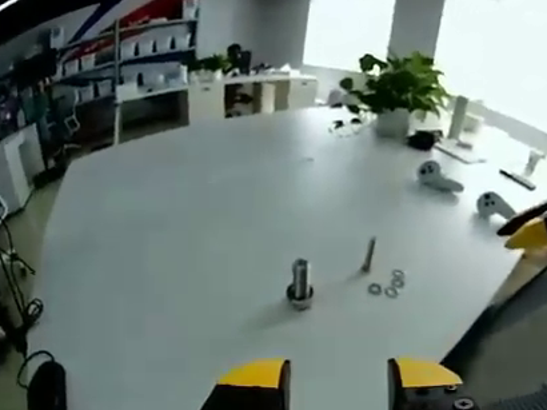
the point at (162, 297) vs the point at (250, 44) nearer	The point at (162, 297)
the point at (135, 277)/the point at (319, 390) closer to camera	The point at (319, 390)
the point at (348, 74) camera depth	342.3 cm
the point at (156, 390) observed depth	24.4 cm
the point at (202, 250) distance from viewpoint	44.9 cm
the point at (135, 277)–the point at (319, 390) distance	31.5 cm
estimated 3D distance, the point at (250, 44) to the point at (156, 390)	567.1 cm
